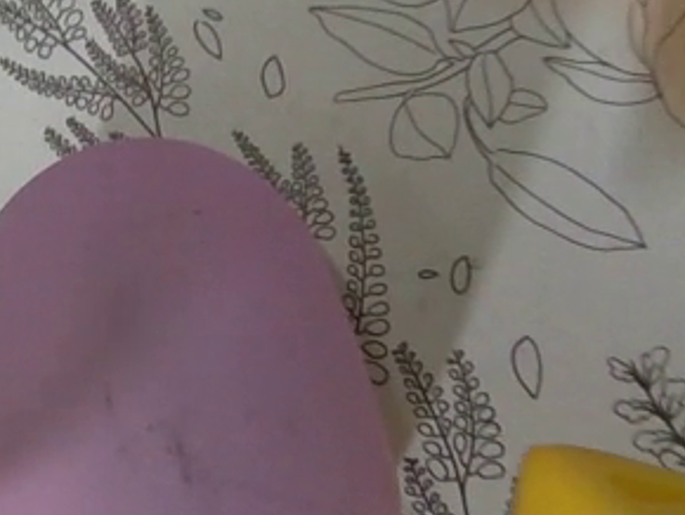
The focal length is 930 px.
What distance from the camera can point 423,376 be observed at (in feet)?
0.39

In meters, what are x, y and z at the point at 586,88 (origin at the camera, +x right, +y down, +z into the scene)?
(0.031, -0.022, 0.121)

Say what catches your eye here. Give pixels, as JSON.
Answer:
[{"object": "charging case", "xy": [178, 407]}]

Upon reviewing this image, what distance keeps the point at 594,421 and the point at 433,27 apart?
0.171 ft

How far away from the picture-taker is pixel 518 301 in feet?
0.39

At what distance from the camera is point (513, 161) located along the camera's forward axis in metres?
0.12

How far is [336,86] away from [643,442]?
0.185 feet

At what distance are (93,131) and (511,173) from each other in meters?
0.05

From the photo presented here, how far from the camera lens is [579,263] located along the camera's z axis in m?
0.12

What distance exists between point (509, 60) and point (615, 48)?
0.01m

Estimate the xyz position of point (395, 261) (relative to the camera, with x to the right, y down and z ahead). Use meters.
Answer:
(0.006, 0.000, 0.119)

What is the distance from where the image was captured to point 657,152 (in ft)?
0.40

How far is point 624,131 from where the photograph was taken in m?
0.12

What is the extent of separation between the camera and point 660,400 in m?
0.12

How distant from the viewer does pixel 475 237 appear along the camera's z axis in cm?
11.9
